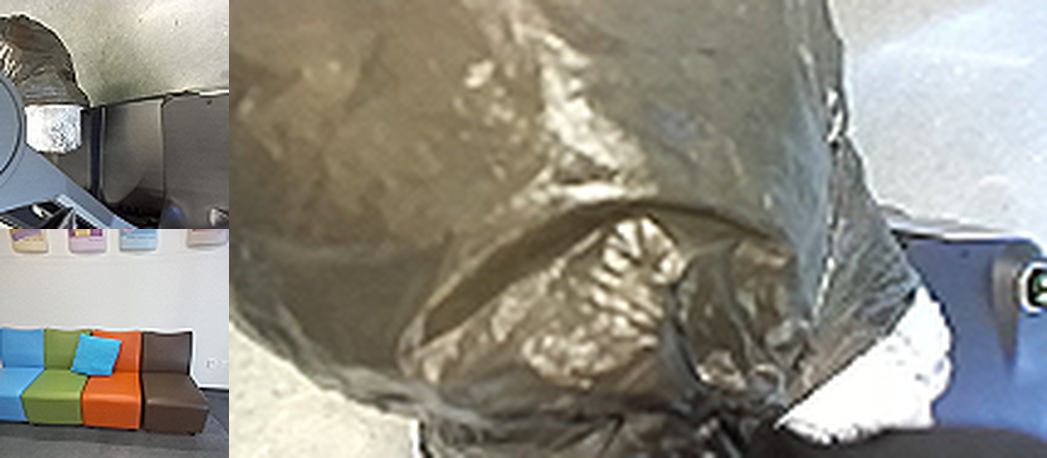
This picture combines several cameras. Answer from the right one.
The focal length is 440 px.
From where the camera sits, does the point at x=727, y=373 lie nearer than the point at x=942, y=105? Answer yes or no. -> yes
What's the depth to the point at x=694, y=387? Reply in plain English. -> 0.120 m from the camera.
Give me the range from the camera to the point at x=971, y=153. Reply in plain English. -> Around 0.897 m.
Work out whether the point at x=241, y=84 or the point at x=1006, y=128 is the more distant one. Reply in plain English. -> It's the point at x=1006, y=128.
Does the point at x=923, y=95 fall at a range of less than 0.5 m from the camera? Answer yes or no. -> no
What is the Euclidean distance between the point at x=971, y=153 and the point at x=923, y=95? Reply in plain English. -> Straight line: 0.174 m.
